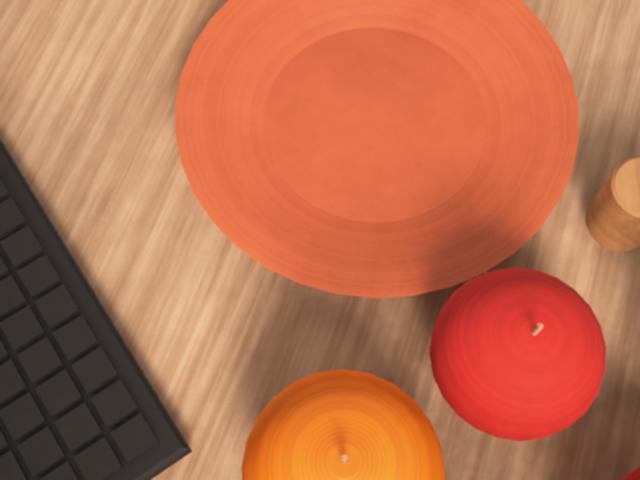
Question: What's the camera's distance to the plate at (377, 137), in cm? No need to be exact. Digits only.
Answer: 43

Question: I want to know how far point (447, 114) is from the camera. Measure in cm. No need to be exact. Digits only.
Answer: 44

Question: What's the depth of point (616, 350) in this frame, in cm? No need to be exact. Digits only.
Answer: 39

